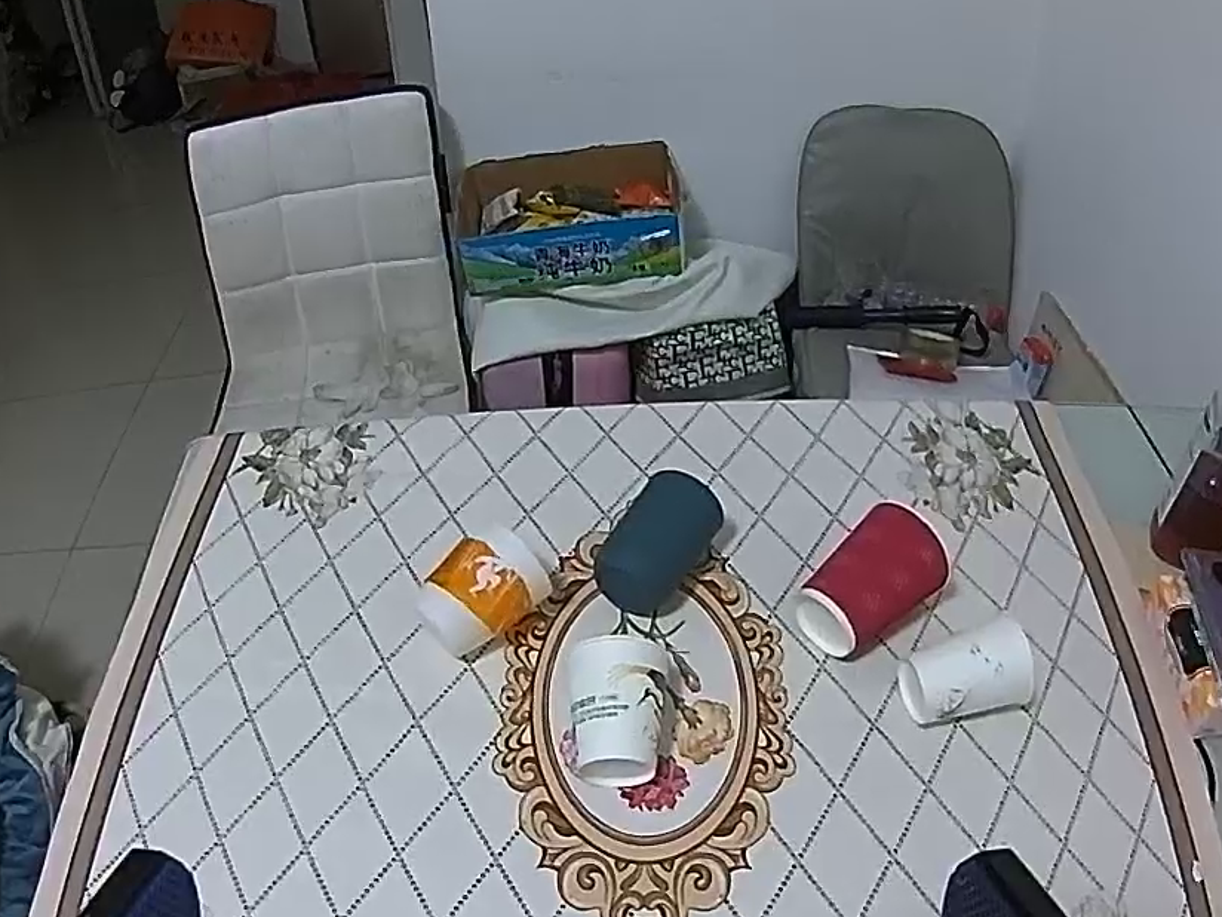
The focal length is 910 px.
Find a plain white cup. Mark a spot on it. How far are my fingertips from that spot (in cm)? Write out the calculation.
Where the fingertips would meet: at (569, 827), depth ~ 13.1 cm
Plain white cup: at (613, 675), depth ~ 61.5 cm
Ahead = object depth - fingertip depth = 61.5 - 13.1 = 48.4 cm
Right of the fingertips ~ 2.9 cm
Down from the fingertips ~ 2.3 cm
Straight-line distance = sqrt(ahead**2 + right**2 + down**2) = sqrt(48.4**2 + 2.9**2 + 2.3**2) = 48.5 cm
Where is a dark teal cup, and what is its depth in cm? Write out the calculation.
Location: (671, 527)
Edge pixels: (612, 603), (703, 483)
Size in pixels = sqrt((703 - 612)**2 + (603 - 483)**2) = 151 px
True size ~ 12.1 cm
Distance = focal length * true size / size in pixels = 910 * 12.1 / 151 = 72.9 cm
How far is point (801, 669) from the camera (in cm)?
68.4
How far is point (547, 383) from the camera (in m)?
1.402
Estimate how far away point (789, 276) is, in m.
1.437
